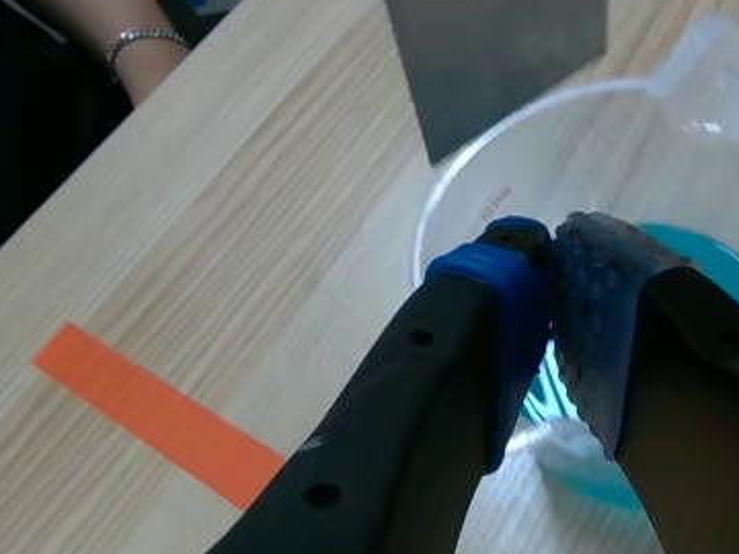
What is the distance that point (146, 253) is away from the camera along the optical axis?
1.138ft

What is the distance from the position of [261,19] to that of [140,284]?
15.6cm

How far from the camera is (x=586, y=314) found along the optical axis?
111 mm

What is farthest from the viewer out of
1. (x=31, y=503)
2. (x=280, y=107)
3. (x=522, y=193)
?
(x=280, y=107)

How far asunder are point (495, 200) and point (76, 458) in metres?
0.181

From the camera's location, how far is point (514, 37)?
14.0 cm

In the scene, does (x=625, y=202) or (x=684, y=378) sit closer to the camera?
(x=684, y=378)

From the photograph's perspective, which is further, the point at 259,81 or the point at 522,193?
the point at 259,81

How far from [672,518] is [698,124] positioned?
5.16 inches

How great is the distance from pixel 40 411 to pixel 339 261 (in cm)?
12.2

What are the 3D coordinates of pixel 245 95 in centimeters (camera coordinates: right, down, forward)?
(-5.7, -8.5, 38.2)

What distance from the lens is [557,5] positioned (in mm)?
138

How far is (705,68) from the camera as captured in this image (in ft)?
0.640

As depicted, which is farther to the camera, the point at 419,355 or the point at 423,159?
the point at 423,159

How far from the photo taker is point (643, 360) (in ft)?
0.315

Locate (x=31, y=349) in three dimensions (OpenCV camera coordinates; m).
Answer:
(-0.130, 0.028, 0.339)

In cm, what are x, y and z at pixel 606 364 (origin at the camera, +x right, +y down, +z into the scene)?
(3.1, 1.2, 10.5)

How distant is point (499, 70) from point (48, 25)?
0.558 meters

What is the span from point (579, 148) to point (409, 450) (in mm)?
156

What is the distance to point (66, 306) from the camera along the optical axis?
1.132ft

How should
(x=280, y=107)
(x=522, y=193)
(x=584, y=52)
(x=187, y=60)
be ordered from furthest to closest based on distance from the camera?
1. (x=187, y=60)
2. (x=280, y=107)
3. (x=522, y=193)
4. (x=584, y=52)

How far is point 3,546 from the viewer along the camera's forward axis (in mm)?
293

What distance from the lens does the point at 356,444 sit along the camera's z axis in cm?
7.4
